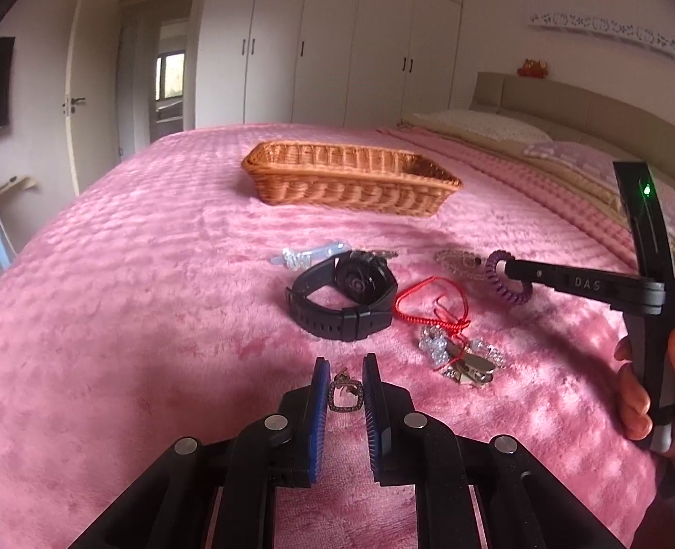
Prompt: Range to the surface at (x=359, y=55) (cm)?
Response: 180.4 centimetres

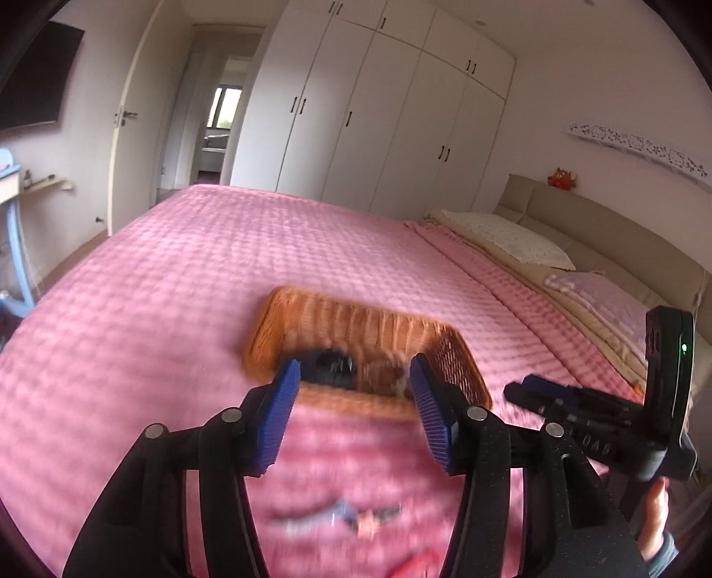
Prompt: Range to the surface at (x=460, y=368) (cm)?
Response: 36.2 centimetres

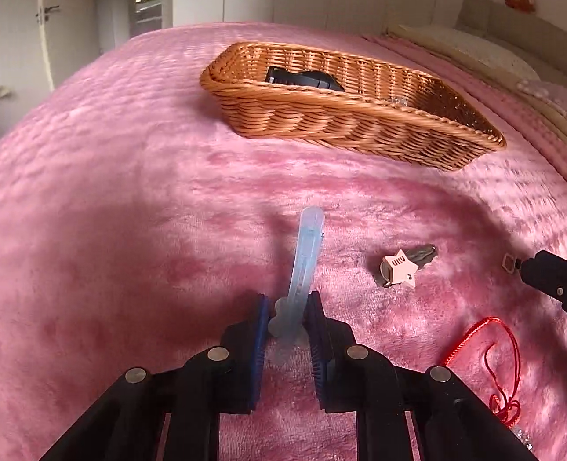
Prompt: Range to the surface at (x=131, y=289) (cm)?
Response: 12.0 centimetres

